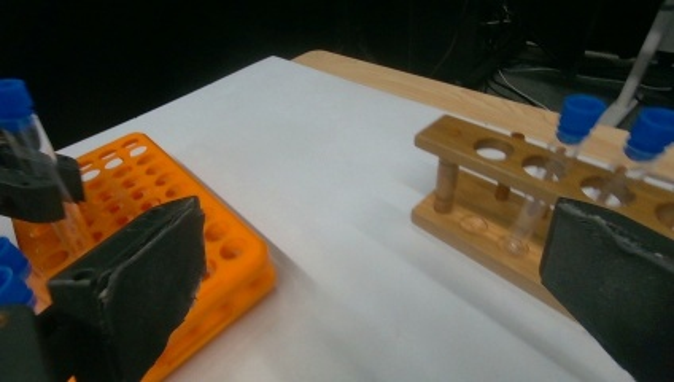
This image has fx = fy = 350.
**Question:** depth from camera for the spot at pixel (x=372, y=272)
Report lengths in centimeters.
**Answer:** 25.3

**Question:** Work out how far the spot at pixel (x=194, y=107) is from the camera's viewpoint. Report lengths in centimeters.
**Answer:** 49.7

**Question:** Give me the range from the camera to the spot at pixel (x=293, y=172). Report lengths in centimeters.
**Answer:** 35.4

